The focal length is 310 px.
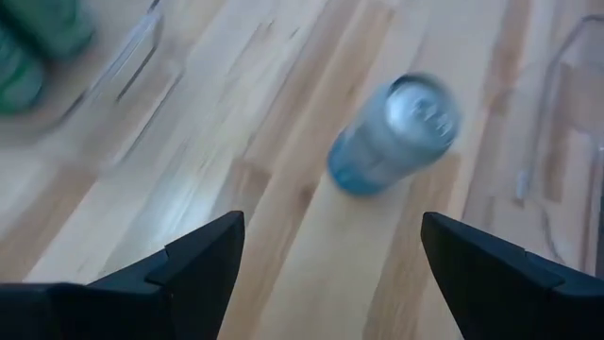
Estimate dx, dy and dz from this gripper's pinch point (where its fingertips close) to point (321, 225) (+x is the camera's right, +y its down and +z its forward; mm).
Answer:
(5, 30, 179)

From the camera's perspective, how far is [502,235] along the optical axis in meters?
0.324

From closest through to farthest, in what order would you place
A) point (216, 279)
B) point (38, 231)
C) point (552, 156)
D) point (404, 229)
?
1. point (216, 279)
2. point (38, 231)
3. point (404, 229)
4. point (552, 156)

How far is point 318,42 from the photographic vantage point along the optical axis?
343mm

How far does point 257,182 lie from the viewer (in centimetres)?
28.7

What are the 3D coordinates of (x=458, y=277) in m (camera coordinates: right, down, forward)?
(0.043, 0.029, 0.085)

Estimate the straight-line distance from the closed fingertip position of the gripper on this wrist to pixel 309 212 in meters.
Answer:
0.181

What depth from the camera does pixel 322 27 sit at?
349 millimetres

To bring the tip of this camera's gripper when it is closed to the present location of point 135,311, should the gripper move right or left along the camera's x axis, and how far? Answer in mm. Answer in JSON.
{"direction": "left", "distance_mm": 38}

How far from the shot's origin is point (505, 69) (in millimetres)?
389

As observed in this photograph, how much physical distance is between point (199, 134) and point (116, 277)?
0.242m

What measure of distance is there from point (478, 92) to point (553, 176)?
132 millimetres

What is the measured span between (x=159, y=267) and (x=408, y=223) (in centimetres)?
27.9

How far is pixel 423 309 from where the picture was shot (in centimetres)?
28.7

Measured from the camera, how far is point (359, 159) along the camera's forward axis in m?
0.231

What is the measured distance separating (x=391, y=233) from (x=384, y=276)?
4.1 cm

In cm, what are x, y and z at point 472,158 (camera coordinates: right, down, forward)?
(18.9, -1.6, 34.2)

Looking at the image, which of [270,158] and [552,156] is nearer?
[270,158]

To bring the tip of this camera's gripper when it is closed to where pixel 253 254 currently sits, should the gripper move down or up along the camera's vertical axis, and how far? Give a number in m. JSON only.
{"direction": "down", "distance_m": 0.053}

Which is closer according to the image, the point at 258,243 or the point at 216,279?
the point at 216,279

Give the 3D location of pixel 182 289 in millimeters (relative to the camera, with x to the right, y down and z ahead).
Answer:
(-26, 25, 64)

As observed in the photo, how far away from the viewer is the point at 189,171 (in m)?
0.277

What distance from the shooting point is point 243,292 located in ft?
0.852

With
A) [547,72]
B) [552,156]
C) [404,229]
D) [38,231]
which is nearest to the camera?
[38,231]

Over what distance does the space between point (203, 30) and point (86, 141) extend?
0.515 ft

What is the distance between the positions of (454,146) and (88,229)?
14.41 inches

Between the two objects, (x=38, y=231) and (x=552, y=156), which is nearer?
(x=38, y=231)
